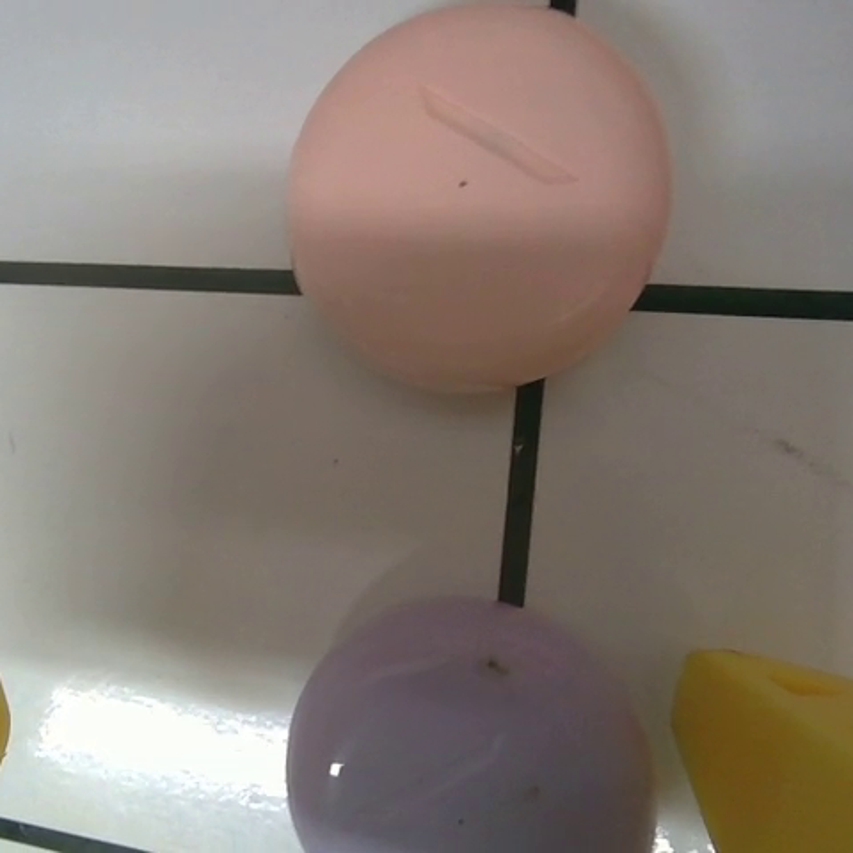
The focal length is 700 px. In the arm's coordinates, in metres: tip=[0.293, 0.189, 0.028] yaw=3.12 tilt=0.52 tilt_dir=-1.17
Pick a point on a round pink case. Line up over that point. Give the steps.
Round pink case: pixel (478, 182)
Spot straight below the gripper: (345, 682)
Error right in the picture ≈ 0.020 m
Error up in the picture ≈ 0.065 m
Picture right, in the arm's axes = (cos(yaw), sin(yaw)) = (cos(3.12), sin(3.12)) = (-1.000, 0.022)
Picture up, in the arm's axes = (-sin(yaw), cos(yaw)) = (-0.022, -1.000)
Move = error right × picture right + error up × picture up = 0.020 × (-1.000, 0.022) + 0.065 × (-0.022, -1.000) = (-0.021, -0.065) m
New position = tip + move = (0.293, 0.189) + (-0.021, -0.065) = (0.272, 0.124) m
Length of the move = √((-0.021)² + (-0.065)²) = 0.068 m
Lined up before the move (within 0.02 m)? 0.068 ≥ 0.02, so no
